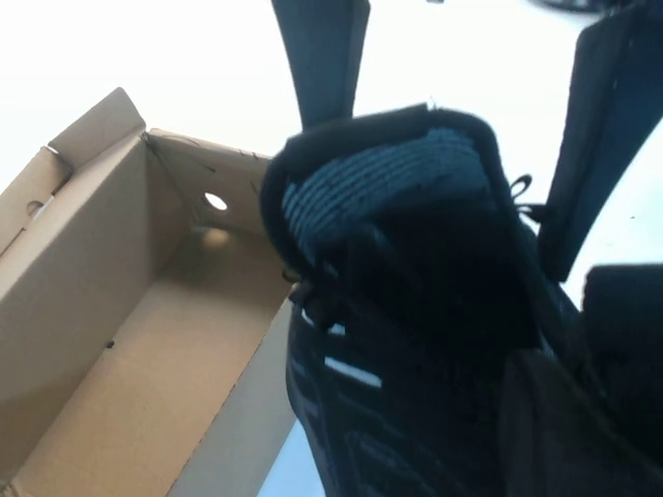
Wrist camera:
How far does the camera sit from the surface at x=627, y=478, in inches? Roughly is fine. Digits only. 3
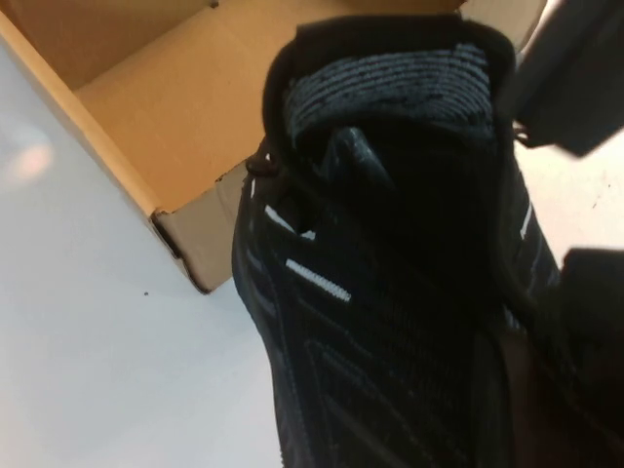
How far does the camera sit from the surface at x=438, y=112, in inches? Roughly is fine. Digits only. 6
